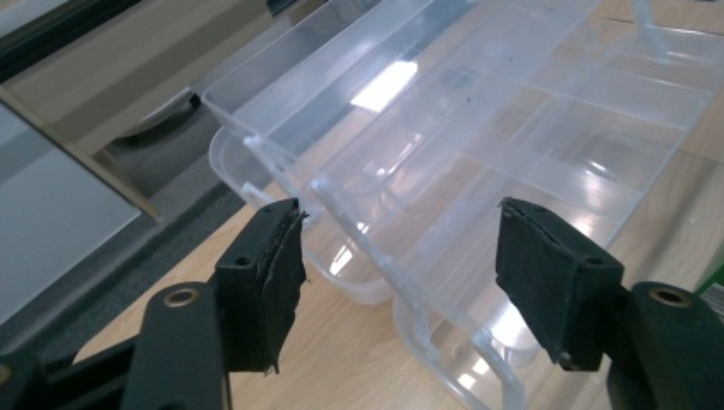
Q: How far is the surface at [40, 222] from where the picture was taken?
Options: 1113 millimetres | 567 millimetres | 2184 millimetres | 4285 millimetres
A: 1113 millimetres
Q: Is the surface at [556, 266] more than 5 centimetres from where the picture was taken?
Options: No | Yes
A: Yes
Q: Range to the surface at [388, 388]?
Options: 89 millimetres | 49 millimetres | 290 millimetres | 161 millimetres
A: 290 millimetres
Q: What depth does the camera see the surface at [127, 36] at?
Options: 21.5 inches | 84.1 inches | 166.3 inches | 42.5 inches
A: 42.5 inches
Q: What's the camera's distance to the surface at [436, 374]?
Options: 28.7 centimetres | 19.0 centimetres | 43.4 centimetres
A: 28.7 centimetres
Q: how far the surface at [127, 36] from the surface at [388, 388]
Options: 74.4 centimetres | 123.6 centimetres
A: 123.6 centimetres
